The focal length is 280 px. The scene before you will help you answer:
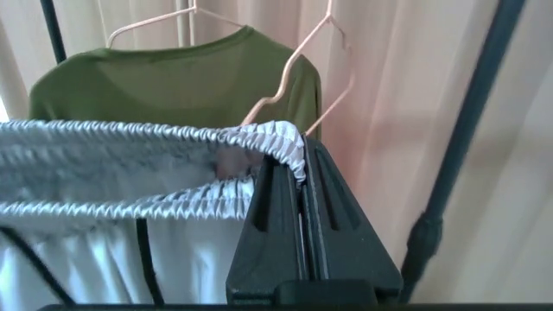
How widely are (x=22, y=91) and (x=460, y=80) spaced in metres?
1.236

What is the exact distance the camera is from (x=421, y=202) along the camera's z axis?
61.1 centimetres

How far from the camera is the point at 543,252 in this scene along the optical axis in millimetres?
566

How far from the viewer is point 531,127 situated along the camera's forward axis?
48.0 centimetres

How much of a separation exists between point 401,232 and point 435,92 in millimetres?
337

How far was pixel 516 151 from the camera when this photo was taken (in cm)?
50.4

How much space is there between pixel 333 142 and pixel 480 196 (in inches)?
12.43

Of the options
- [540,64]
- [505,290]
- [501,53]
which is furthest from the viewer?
[505,290]

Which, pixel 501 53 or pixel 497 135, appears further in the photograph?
pixel 497 135

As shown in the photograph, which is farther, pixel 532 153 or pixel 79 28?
pixel 79 28

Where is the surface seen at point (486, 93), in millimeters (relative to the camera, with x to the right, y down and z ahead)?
(183, -53, 237)

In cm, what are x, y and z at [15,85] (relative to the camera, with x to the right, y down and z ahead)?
(-85.3, -22.9, 90.1)

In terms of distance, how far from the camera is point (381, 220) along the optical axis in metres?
0.662

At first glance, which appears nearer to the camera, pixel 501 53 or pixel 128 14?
pixel 501 53

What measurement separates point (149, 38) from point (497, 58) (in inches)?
26.08

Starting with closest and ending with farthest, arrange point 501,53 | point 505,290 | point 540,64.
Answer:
point 501,53 → point 540,64 → point 505,290

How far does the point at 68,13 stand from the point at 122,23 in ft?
0.555

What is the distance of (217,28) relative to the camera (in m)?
0.581

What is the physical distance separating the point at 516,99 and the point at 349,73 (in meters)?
0.284

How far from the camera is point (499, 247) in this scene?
23.32 inches

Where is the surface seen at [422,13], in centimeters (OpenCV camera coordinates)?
(24.6, -23.6, 45.8)

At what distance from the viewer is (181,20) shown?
0.596 metres

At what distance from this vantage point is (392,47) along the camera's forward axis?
1.627ft
